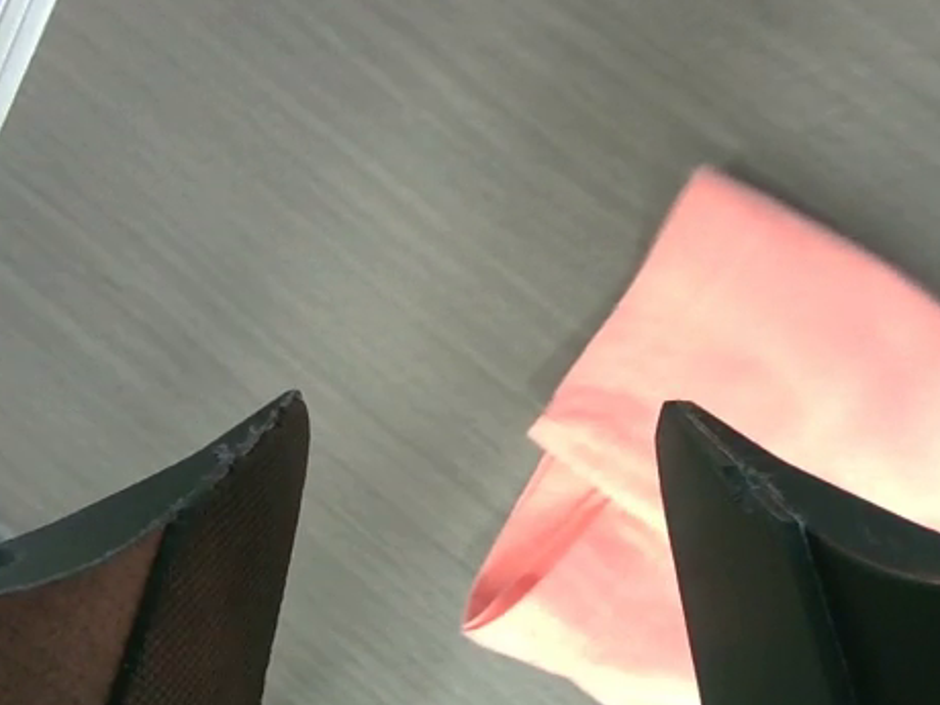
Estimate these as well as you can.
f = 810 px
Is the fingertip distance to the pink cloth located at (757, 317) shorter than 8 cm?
No.
